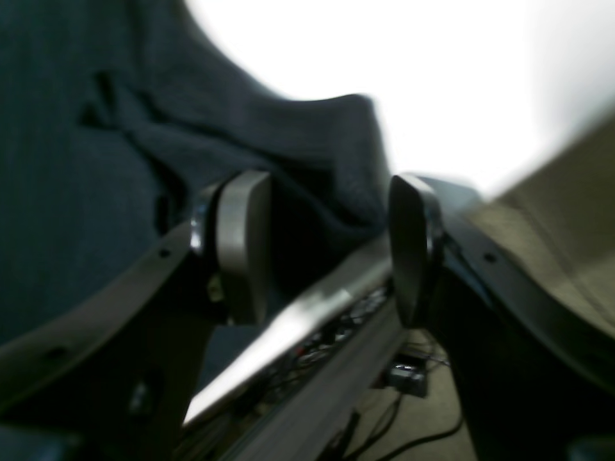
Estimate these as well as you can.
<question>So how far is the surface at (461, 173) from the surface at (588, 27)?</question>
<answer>~1.8 inches.</answer>
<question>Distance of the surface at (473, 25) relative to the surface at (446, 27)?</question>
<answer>~0.3 inches.</answer>
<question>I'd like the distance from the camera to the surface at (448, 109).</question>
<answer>~4.0 inches.</answer>
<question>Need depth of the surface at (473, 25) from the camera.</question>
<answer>~3.6 inches.</answer>
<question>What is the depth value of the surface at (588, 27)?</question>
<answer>~3.1 inches.</answer>
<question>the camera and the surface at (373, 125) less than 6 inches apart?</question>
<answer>Yep.</answer>
